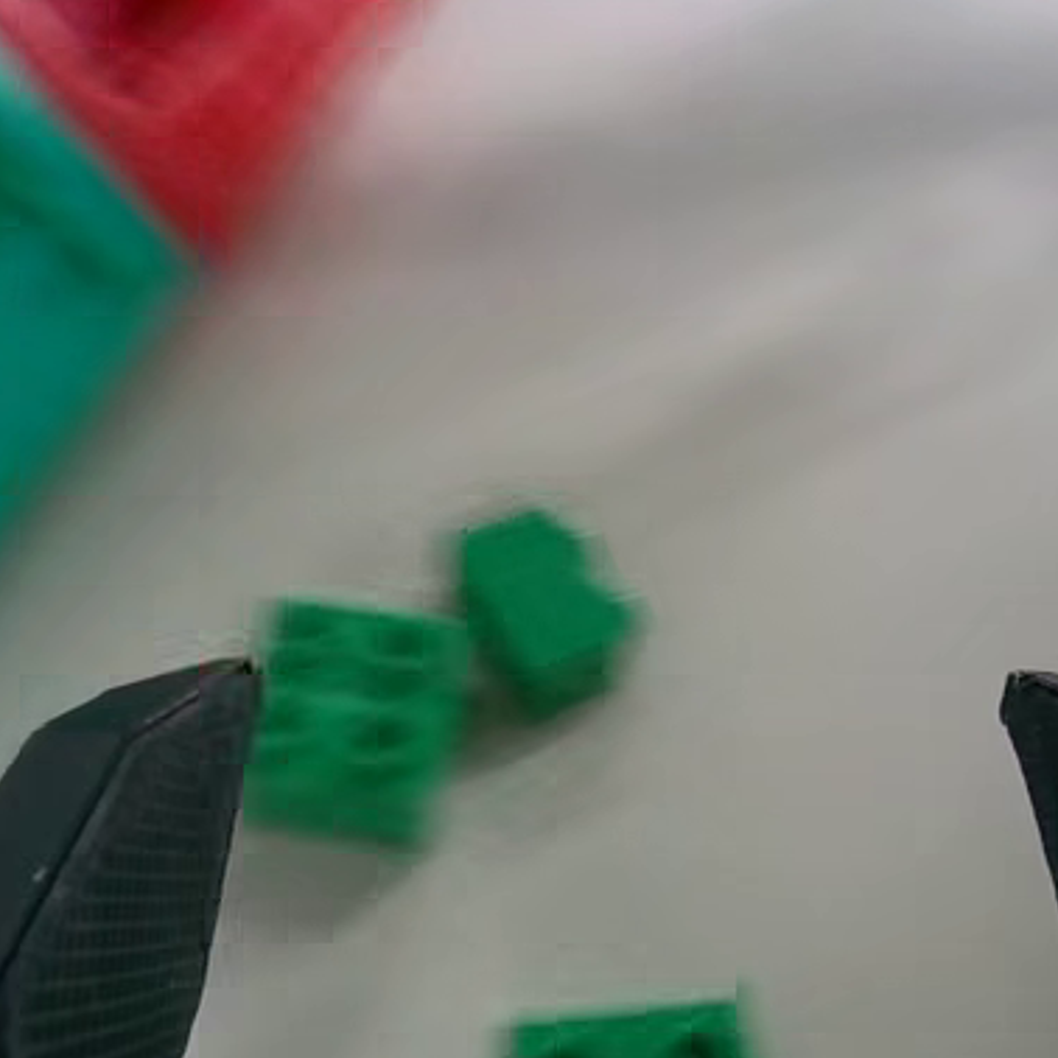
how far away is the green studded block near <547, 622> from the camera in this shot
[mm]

178 millimeters

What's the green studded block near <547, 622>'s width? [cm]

2.3 centimeters

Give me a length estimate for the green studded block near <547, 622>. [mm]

35 millimeters

